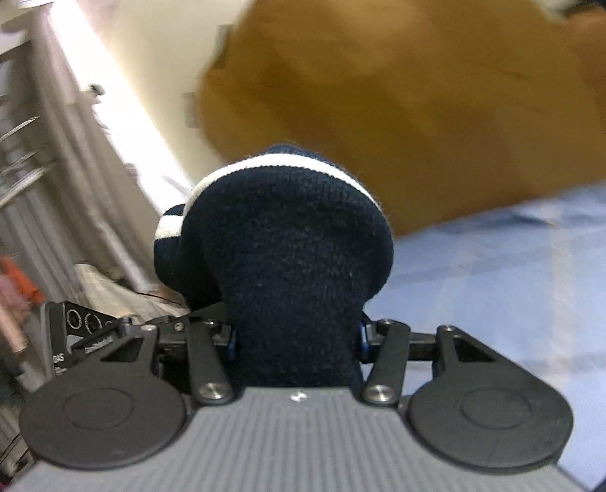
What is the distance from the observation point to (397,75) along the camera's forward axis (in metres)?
0.32

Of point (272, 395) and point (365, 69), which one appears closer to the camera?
point (272, 395)

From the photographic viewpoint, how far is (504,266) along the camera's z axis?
12.24 inches

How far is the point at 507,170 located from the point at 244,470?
1.325 ft

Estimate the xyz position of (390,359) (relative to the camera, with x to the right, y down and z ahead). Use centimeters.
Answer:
(2.5, 3.1, 7.8)

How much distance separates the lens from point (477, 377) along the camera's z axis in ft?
0.20

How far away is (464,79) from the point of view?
0.874 feet

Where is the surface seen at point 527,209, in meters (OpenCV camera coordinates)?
(0.305, -0.064, 0.301)

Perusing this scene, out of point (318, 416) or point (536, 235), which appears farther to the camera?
point (536, 235)

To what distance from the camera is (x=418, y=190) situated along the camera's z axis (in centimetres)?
40.6

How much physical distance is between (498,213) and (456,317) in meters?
0.17

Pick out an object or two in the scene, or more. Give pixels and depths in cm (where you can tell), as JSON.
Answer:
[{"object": "blue sheet", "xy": [492, 273], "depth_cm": 32.1}, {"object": "navy striped garment", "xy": [291, 242]}]

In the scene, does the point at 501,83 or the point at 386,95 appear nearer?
the point at 501,83

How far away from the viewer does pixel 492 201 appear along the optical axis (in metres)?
0.33

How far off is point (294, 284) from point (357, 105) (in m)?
0.39

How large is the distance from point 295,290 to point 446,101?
13.82 inches

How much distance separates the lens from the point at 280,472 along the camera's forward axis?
0.04 m

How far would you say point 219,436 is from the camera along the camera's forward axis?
4.7 centimetres
